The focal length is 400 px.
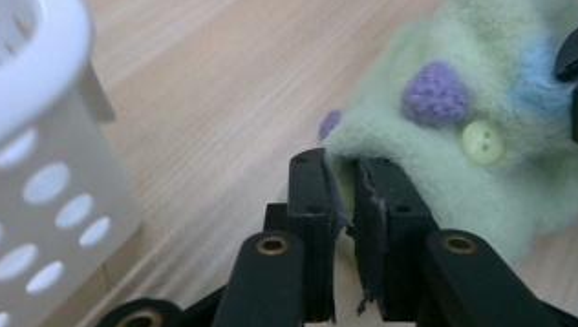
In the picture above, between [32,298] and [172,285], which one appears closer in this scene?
[32,298]

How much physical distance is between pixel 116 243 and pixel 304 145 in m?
0.072

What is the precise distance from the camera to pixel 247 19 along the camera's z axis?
0.604ft

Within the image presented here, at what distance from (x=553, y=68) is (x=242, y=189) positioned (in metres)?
0.099

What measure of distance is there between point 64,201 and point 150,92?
0.263ft

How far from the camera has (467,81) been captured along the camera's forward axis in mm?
86

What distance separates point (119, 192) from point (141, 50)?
0.283 feet

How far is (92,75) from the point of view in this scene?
7.3 cm

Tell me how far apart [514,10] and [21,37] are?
10.4cm

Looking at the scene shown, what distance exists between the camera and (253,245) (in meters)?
0.069

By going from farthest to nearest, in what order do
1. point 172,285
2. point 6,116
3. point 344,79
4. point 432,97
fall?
point 344,79 → point 172,285 → point 432,97 → point 6,116

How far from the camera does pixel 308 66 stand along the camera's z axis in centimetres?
17.2

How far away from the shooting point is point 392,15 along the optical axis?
7.56 inches

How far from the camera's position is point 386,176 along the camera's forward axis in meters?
0.086

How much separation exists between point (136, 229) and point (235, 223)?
32mm

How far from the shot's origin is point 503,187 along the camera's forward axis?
9.5cm

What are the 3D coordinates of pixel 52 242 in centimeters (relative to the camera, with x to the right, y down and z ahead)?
(-5.4, 1.8, 9.3)

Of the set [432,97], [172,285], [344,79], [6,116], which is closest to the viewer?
[6,116]

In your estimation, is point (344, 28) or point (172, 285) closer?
point (172, 285)

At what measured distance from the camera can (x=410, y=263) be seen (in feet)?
0.239

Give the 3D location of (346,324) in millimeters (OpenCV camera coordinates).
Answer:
(18, 49, 121)

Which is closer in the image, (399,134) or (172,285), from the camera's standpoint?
(399,134)

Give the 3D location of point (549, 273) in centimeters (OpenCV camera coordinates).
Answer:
(9.0, 3.8, 13.3)
